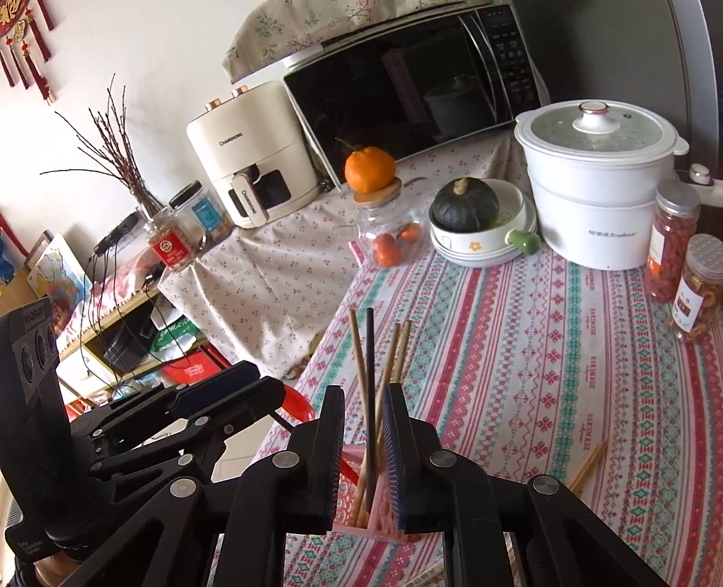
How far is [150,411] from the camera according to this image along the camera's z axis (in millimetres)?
155

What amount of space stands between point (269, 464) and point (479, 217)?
45.1 cm

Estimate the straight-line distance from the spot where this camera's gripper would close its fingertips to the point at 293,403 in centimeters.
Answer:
15.6

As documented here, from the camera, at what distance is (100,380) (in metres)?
0.931

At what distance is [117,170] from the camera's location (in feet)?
2.418

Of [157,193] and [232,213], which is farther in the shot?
[157,193]

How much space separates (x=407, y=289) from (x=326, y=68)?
0.416 meters

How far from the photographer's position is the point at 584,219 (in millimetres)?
338

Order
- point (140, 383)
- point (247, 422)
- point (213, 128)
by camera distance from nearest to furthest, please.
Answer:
point (247, 422), point (213, 128), point (140, 383)

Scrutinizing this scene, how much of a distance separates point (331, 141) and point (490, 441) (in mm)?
554

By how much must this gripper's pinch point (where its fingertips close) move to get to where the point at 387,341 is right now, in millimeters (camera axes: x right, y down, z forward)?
(33, 17, 338)

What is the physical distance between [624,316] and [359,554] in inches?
16.40

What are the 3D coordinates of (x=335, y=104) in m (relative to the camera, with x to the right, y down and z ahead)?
(-0.049, -0.361, 0.523)

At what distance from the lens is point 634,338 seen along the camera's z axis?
299 millimetres

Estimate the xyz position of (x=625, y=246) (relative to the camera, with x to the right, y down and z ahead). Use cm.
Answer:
(33.7, -7.4, 32.4)

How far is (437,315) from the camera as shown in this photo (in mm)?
466

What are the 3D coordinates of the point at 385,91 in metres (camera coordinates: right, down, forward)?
(0.041, -0.386, 0.517)

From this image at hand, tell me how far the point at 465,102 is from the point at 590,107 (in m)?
0.294

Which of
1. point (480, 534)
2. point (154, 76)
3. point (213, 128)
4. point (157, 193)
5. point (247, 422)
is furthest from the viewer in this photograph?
point (157, 193)

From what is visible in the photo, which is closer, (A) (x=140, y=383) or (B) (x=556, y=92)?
(B) (x=556, y=92)

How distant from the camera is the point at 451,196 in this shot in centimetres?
46.8

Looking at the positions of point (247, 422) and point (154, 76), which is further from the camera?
point (154, 76)

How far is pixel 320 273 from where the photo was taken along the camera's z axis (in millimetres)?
811

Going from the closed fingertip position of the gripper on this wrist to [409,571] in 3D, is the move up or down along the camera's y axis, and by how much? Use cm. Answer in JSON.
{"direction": "down", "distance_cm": 22.3}

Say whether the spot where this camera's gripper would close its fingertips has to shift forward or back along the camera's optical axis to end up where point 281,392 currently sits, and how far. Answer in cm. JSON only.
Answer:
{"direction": "forward", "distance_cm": 3.6}

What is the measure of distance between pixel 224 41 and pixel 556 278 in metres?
0.973

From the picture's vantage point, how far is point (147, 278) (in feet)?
2.688
